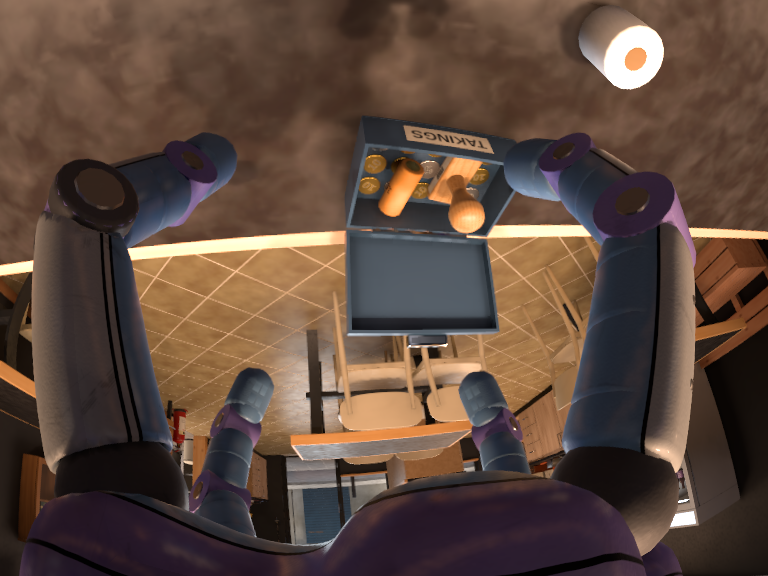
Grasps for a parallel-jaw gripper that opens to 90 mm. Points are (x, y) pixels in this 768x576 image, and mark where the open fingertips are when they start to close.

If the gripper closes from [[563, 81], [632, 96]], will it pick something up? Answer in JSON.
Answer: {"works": false, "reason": "misses"}

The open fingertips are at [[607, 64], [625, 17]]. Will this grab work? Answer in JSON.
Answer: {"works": false, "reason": "too_narrow"}

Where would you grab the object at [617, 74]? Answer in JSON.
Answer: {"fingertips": [[588, 75], [642, 7]]}

